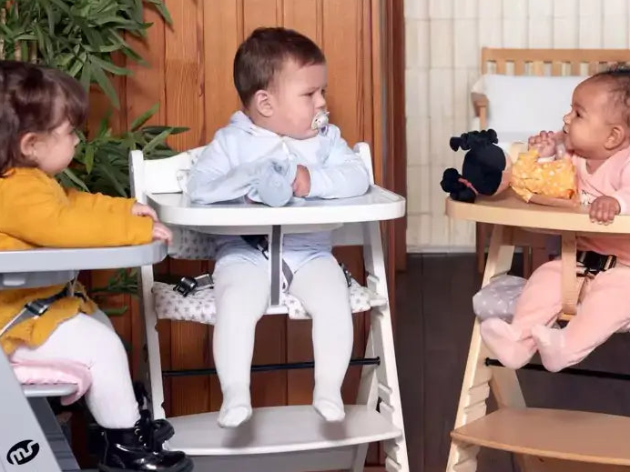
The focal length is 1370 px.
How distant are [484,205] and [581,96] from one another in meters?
0.35

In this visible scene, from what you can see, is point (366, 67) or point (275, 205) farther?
point (366, 67)

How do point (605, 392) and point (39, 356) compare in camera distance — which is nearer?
point (39, 356)

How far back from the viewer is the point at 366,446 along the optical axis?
290 centimetres

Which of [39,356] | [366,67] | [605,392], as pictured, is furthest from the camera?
[605,392]

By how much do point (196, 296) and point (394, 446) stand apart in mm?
481

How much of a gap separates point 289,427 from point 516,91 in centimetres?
383

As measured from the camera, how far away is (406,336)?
15.8 ft

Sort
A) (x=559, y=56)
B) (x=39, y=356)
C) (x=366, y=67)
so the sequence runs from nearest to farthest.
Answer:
1. (x=39, y=356)
2. (x=366, y=67)
3. (x=559, y=56)

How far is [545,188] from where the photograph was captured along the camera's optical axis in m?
2.42

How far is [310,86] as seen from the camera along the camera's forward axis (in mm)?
2587

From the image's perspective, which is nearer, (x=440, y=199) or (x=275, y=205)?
(x=275, y=205)

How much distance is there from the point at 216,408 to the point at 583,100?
108cm

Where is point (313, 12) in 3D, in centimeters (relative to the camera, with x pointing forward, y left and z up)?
(291, 0, 48)

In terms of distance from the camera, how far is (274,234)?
246 centimetres

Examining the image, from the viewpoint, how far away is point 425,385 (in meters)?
4.19

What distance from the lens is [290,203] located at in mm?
2416

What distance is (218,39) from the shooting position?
292cm

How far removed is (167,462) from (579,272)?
2.76ft

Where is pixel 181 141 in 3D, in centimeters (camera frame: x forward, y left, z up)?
(297, 29, 20)

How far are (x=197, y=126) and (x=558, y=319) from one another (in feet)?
2.97

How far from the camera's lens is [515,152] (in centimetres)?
273

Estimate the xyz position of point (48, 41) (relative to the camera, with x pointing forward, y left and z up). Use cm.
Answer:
(277, 53, 39)
